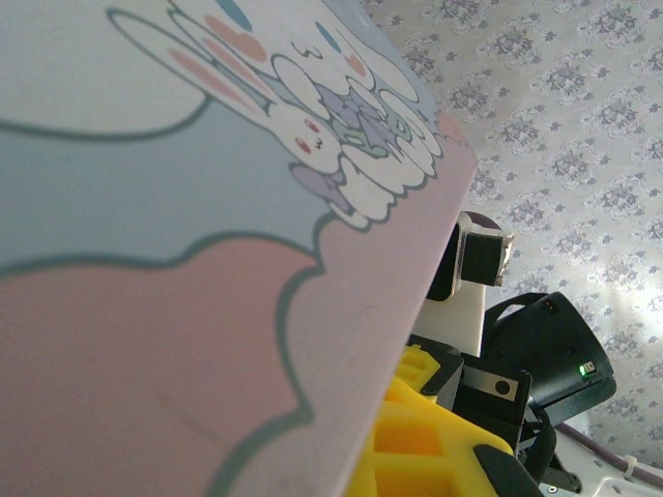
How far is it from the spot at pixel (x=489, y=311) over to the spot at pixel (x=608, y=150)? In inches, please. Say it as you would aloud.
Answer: Eighteen inches
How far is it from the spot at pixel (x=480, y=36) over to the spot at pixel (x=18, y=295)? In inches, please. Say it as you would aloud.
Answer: Twenty-four inches
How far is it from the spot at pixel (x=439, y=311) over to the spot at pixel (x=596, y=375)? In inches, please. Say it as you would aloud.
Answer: Four inches
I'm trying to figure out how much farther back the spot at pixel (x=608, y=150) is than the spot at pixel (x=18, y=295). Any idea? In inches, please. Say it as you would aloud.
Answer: Twenty-one inches
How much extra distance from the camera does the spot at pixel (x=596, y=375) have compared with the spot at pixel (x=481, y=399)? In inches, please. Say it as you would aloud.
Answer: Two inches
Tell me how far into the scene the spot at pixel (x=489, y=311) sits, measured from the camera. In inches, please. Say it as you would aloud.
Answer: Eleven inches
